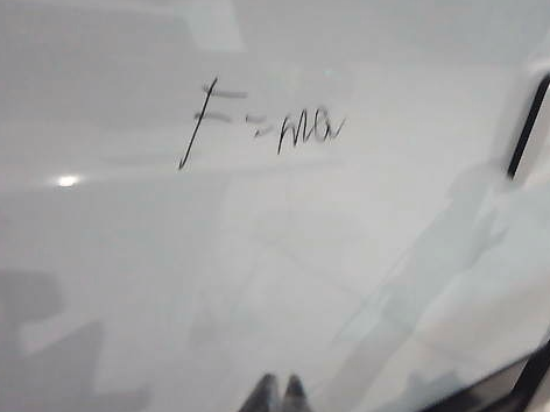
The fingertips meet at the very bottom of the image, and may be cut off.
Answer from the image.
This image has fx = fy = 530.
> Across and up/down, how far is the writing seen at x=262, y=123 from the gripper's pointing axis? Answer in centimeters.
Left by 3.8 centimeters / down by 5.0 centimeters
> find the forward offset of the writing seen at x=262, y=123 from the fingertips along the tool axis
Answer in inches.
9.7 inches
